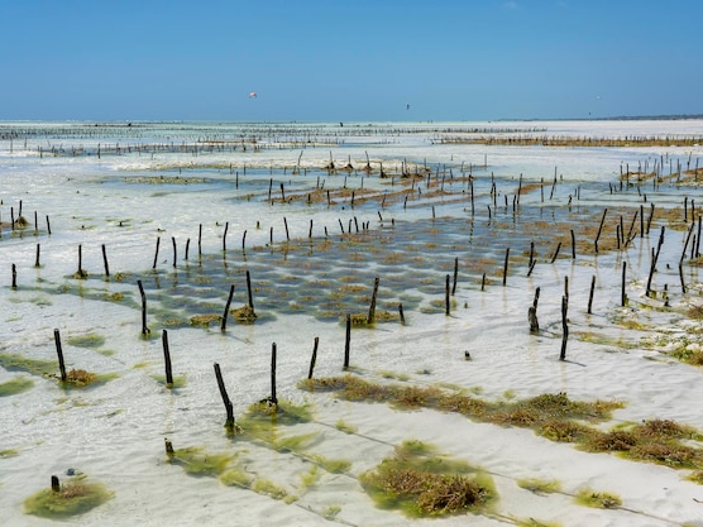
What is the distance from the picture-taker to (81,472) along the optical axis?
8.44 meters

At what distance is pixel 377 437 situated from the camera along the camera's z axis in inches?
369

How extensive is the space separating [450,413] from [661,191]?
32.5 m

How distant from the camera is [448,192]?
3788cm

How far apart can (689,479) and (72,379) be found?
31.4 ft

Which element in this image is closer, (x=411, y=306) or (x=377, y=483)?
(x=377, y=483)

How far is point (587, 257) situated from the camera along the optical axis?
20.9 metres

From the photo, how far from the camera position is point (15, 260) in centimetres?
2018

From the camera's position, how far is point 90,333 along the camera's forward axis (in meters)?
13.8

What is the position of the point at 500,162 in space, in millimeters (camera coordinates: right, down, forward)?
(13426, -9147, 59052)

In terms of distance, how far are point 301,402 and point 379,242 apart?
13.6 m

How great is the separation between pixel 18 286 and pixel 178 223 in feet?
34.8

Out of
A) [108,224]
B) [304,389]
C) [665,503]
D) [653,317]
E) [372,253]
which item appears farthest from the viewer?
[108,224]

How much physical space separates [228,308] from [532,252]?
9.36 m

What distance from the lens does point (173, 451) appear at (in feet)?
29.4

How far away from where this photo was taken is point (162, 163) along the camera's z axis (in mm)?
56812

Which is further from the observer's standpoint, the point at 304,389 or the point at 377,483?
the point at 304,389

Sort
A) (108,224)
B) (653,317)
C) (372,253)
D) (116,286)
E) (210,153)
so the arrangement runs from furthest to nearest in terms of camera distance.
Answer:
(210,153)
(108,224)
(372,253)
(116,286)
(653,317)

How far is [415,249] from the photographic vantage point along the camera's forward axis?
2240cm

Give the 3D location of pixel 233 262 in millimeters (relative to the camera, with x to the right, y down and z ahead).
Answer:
(-3754, -40, 20549)

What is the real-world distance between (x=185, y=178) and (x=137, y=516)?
39.7 meters

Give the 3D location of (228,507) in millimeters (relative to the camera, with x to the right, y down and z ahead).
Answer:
(-1467, 2902, 7697)

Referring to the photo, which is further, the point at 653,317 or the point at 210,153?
the point at 210,153
